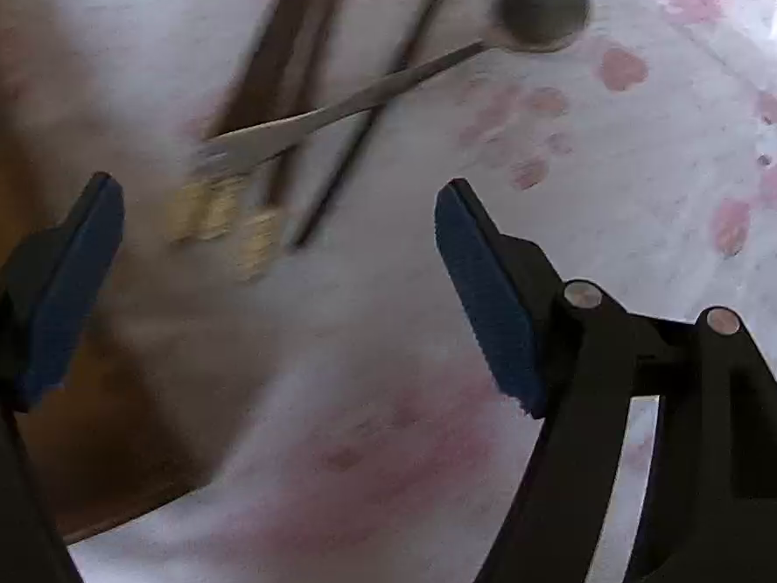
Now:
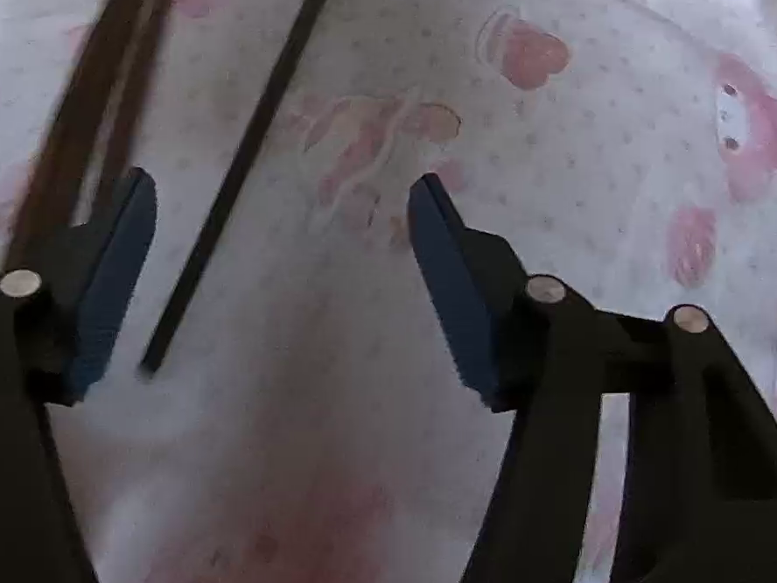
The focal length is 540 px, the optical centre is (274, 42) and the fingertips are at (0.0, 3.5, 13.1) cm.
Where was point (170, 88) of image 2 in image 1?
[346, 47]
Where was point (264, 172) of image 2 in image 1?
[413, 118]
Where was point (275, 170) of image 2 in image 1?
[425, 117]
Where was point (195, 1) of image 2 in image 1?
out of view
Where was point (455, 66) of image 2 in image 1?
[563, 66]
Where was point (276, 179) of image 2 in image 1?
[426, 124]
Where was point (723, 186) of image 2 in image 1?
[757, 189]
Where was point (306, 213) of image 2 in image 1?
[451, 151]
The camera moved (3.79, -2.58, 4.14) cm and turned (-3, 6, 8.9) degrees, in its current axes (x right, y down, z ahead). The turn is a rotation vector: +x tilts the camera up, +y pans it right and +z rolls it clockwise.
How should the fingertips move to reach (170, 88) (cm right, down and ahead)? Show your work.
In image 1: (346, 47)
Lens distortion: small
Without the rotation = (346, 47) rotated by (3, -6, -8.9) degrees = (287, 12)
Disparity in x = 287 - 170 = 117 px
Pixels from centre = 287 - 274 = 13 px
Depth = (focal length · move right - pixels from centre · move ahead) / disparity = (540 · 3.79 - 13 · 4.14) / 117 = (2046.6 - 53.82) / 117 = 1992.78 / 117 = 17.0 cm
Right of the camera = (x - centre x) · depth / focal length = (170 - 274) · 17.0 / 540 = -3.3 cm
Down from the camera = (y - centre y) · depth / focal length = (88 - 42) · 17.0 / 540 = 1.4 cm
Offset = (right, down, depth) - fingertips = (-3.3, 1.4, 17.0) - (0.0, 3.5, 13.1) = (-3.3, -2.1, 3.9) cm
Would closing now pinch that exact spot? no
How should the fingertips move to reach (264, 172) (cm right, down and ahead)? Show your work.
In image 1: (413, 118)
Lens distortion: small
Without the rotation = (413, 118) rotated by (3, -6, -8.9) degrees = (361, 71)
Disparity in y = 71 - 172 = -101 px
Pixels from centre = 71 - 42 = 29 px
Depth = (focal length · move down - pixels from centre · move ahead) / disparity = (540 · (-2.58) - 29 · 4.14) / (-101) = (-1393.2 - 120.06) / (-101) = -1513.26 / (-101) = 15.0 cm
Right of the camera = (x - centre x) · depth / focal length = (264 - 274) · 15.0 / 540 = -0.3 cm
Down from the camera = (y - centre y) · depth / focal length = (172 - 42) · 15.0 / 540 = 3.6 cm
Offset = (right, down, depth) - fingertips = (-0.3, 3.6, 15.0) - (0.0, 3.5, 13.1) = (-0.3, 0.1, 1.9) cm
Would closing now pinch that exact spot? no
